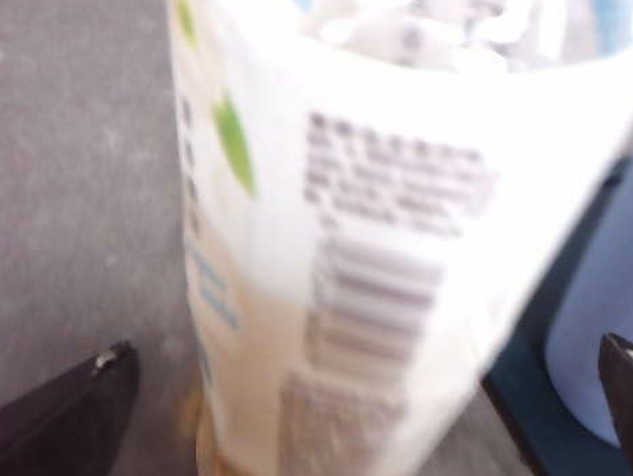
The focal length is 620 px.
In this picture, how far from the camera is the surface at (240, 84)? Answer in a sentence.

The distance between the lens and the surface at (240, 84) is 6 centimetres.

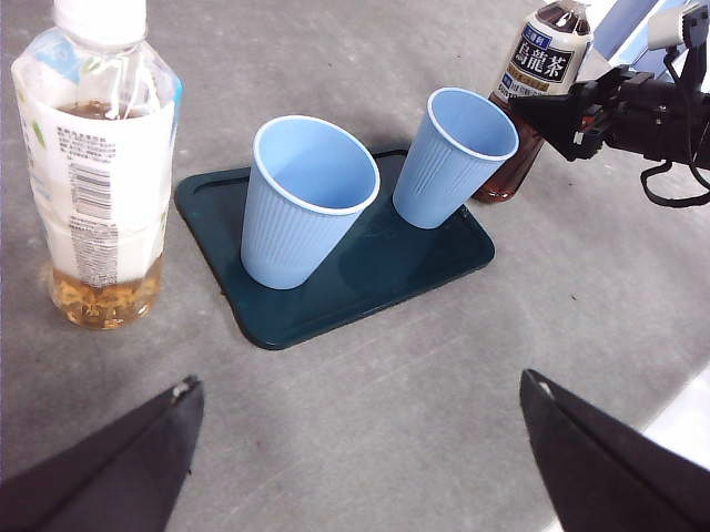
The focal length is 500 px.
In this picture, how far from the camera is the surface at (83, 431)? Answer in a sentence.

The distance between the lens and the surface at (83, 431) is 28 centimetres.

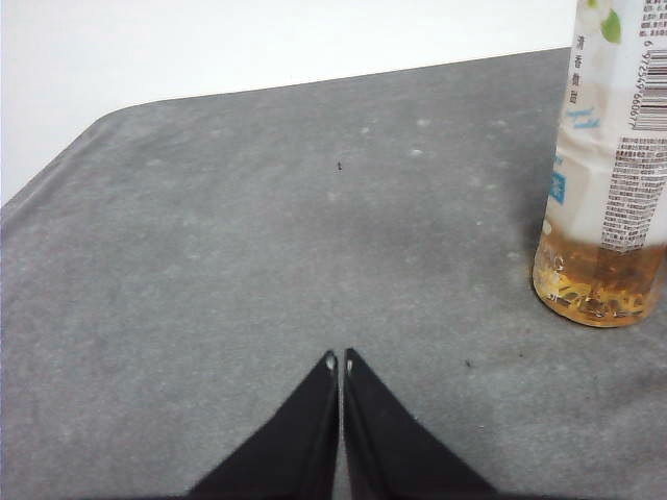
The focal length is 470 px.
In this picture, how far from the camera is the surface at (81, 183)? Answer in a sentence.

The distance between the lens and the surface at (81, 183) is 50 centimetres.

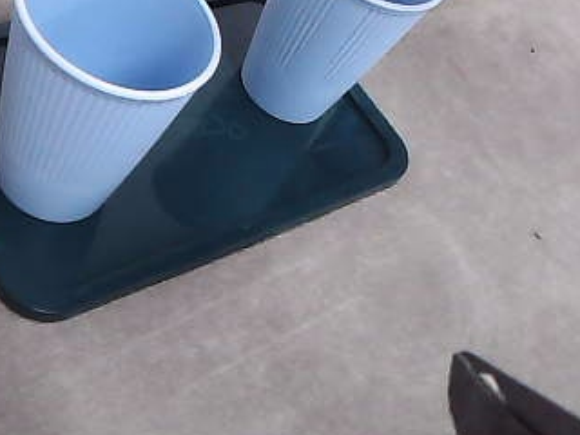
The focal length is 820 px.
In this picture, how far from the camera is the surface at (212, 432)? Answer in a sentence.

The distance between the lens and the surface at (212, 432) is 36 centimetres.

